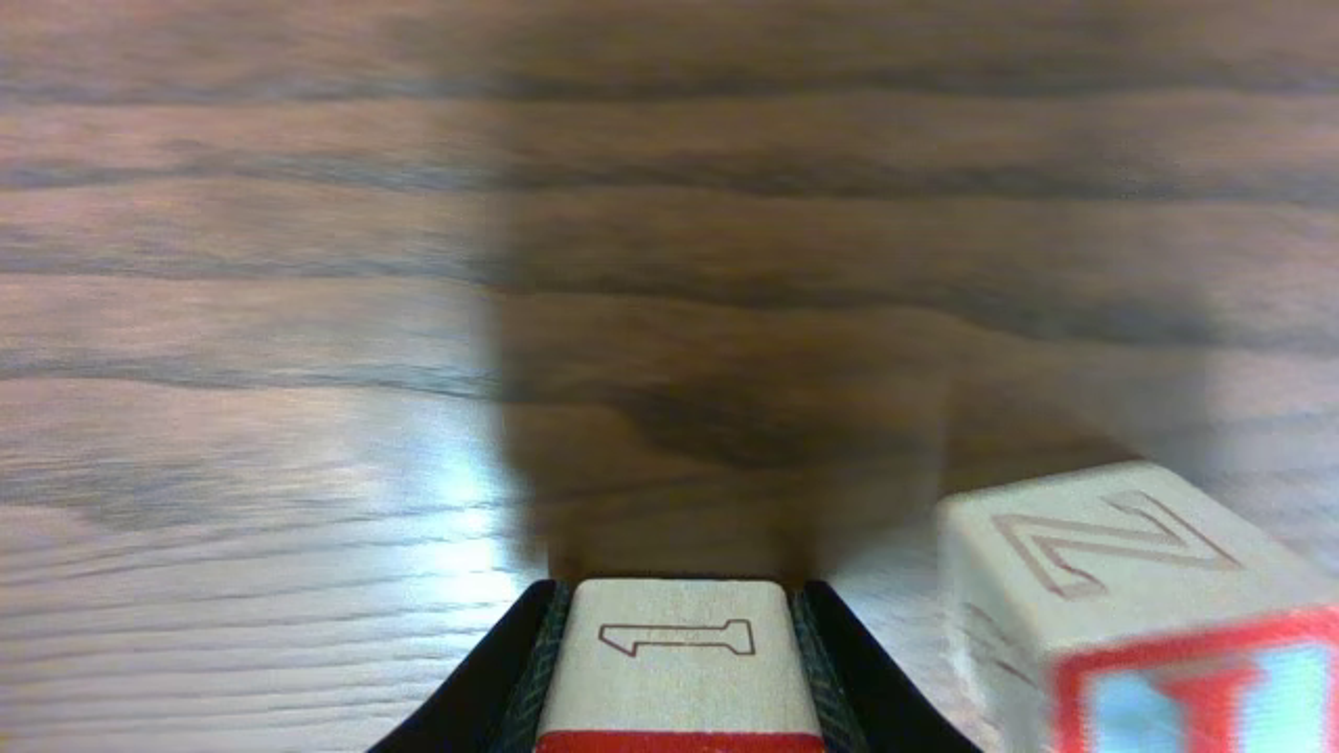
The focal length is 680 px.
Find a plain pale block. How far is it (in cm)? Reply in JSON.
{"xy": [676, 672], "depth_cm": 7.5}
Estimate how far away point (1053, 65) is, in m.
0.076
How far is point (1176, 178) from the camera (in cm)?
7.9
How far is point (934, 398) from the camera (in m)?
0.088
